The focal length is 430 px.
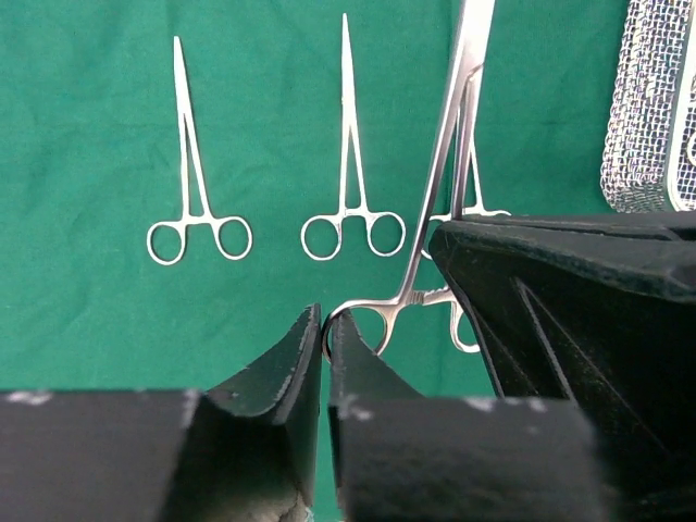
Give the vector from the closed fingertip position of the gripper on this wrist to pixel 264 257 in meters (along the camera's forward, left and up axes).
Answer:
(0.139, 0.049, 0.023)

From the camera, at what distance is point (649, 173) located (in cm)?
25.8

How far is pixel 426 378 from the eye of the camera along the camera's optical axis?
317 millimetres

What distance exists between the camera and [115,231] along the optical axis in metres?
0.273

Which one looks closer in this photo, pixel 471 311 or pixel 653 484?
pixel 653 484

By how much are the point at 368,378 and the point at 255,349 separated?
8.95 inches

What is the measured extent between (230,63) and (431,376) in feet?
0.835

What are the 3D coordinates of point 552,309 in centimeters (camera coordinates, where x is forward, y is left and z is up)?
(9.3, -4.5, -0.9)

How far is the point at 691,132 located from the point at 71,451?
15.79 inches

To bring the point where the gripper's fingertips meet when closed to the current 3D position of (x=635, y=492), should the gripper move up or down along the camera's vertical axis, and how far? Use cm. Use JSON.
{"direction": "down", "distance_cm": 2.3}

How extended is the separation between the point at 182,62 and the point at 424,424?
0.288 m

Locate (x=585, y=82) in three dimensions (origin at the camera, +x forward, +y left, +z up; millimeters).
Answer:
(297, -169, 129)

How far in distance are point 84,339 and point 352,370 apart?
26.3 cm

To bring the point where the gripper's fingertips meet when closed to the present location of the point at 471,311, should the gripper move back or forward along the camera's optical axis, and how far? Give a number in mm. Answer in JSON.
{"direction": "back", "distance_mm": 31}

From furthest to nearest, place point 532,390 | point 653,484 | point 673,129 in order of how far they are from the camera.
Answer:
point 673,129, point 532,390, point 653,484

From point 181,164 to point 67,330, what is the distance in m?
0.133

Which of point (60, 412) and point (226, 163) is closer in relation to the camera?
point (60, 412)

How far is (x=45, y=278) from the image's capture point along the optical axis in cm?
27.2

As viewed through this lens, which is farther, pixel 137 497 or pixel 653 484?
pixel 653 484

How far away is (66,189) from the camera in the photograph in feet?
0.872

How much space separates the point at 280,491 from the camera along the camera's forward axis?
0.064m

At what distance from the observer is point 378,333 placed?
1.005 feet

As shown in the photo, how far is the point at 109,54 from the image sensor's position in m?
0.256

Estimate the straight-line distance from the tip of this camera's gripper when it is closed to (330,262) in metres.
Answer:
0.146

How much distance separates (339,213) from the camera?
0.289 meters

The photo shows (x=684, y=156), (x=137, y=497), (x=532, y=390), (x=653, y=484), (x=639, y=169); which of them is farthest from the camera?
(x=684, y=156)

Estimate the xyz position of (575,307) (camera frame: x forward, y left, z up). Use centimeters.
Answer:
(8.6, -4.7, -0.8)
